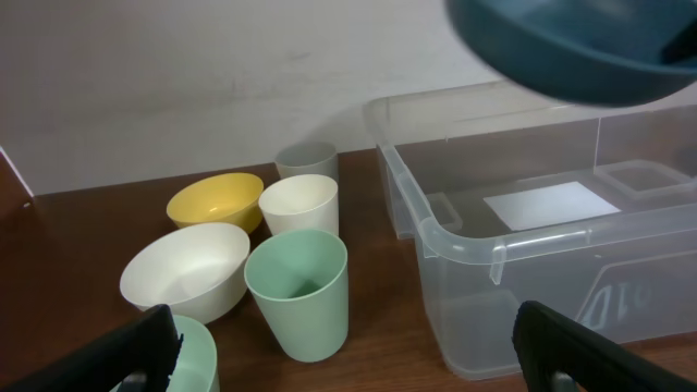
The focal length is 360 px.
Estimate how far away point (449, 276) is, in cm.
17.9
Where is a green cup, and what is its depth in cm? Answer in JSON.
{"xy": [296, 268], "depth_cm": 29.5}
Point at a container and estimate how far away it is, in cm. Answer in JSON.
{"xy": [482, 142], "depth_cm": 42.7}
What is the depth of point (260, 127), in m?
0.588
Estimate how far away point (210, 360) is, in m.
0.239
